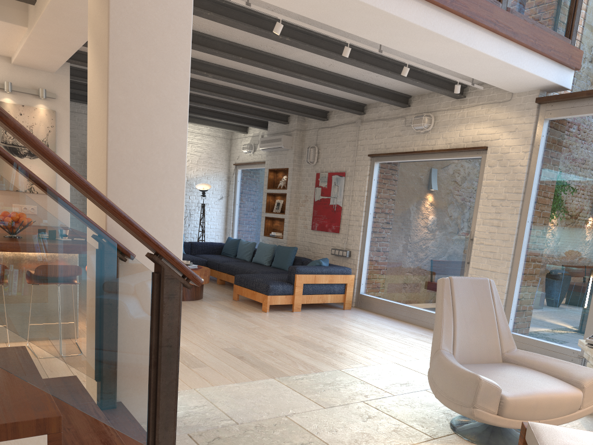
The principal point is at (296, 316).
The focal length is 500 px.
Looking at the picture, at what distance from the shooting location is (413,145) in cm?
681

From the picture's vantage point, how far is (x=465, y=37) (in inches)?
168

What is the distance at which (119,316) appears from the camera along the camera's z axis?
6.35 feet

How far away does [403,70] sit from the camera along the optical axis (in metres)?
4.87

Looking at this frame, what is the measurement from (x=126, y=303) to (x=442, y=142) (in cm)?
556

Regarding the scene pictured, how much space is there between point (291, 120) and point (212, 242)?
9.52ft

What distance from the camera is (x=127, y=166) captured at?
9.00 ft

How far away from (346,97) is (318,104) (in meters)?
0.43

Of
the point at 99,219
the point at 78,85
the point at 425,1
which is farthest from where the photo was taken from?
the point at 78,85

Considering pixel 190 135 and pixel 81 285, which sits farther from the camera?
pixel 190 135

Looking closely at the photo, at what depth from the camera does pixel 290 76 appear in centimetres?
639

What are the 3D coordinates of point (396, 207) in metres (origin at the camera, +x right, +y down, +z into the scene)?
(1.44, -1.56, 7.23)

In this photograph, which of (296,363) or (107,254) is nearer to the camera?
(107,254)

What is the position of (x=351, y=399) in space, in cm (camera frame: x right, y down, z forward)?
(42, 63, 384)

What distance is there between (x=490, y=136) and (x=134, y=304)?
526 centimetres

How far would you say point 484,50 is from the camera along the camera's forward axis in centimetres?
442

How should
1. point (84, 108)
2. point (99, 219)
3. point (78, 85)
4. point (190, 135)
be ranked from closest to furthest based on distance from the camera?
point (99, 219), point (78, 85), point (84, 108), point (190, 135)

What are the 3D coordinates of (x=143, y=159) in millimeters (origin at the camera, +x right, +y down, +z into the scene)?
(-842, -866, 2786)

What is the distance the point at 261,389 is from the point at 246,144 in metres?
7.53

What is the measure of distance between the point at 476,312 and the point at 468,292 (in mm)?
158

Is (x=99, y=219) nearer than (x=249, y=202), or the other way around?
(x=99, y=219)

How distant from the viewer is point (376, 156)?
736 centimetres

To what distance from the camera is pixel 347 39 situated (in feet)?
14.5
